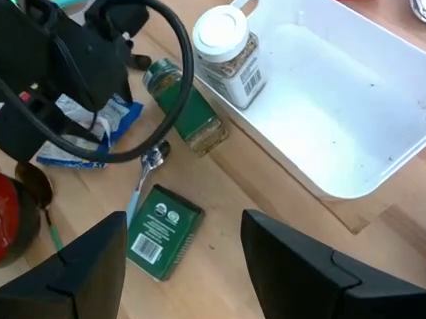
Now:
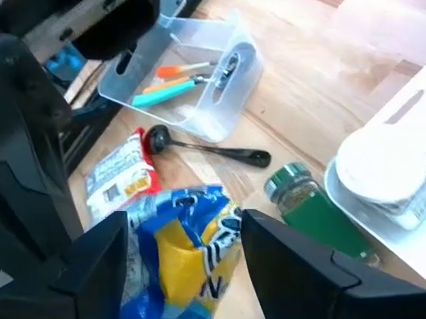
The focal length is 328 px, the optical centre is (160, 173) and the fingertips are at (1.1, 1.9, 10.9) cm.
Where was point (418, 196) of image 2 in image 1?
[244, 63]
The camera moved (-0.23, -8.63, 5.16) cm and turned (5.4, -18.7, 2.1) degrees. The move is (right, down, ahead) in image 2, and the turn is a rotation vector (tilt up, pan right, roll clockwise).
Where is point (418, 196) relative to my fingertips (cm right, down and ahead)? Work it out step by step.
Match in image 1: (244, 63)
Lens distortion: small
Without the rotation = (244, 63) rotated by (-5.4, 18.7, -2.1) degrees = (364, 78)
Parallax in y = 78 - 196 = -118 px
Pixels from centre = 78 - 173 = -95 px
Depth = (focal length * move down - pixels from centre * move ahead) / parallax = (328 * (-8.63) - (-95) * 5.16) / (-118) = (-2830.64 - (-490.2)) / (-118) = -2340.44 / (-118) = 19.8 cm
Right of the camera ≈ 15.8 cm
Down from the camera ≈ 1.4 cm
From the fingertips = (right, down, depth) - fingertips = (15.8, 1.4, 19.8) - (1.1, 1.9, 10.9) = (14.7, -0.5, 8.9) cm
Between the fingers? no
